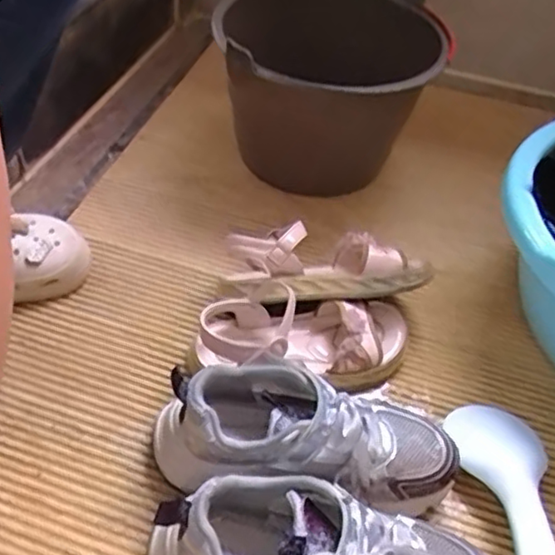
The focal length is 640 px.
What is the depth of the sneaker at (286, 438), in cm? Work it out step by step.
Edge pixels: (155, 421), (458, 452)
Real size parallel to the image plane ≈ 24.4 cm
Apparent size = sqrt((458 - 155)^2 + (452 - 421)^2) = 305 px
Depth = focal length * real size / apparent size = 640 * 24.4 / 305 = 51.2 cm
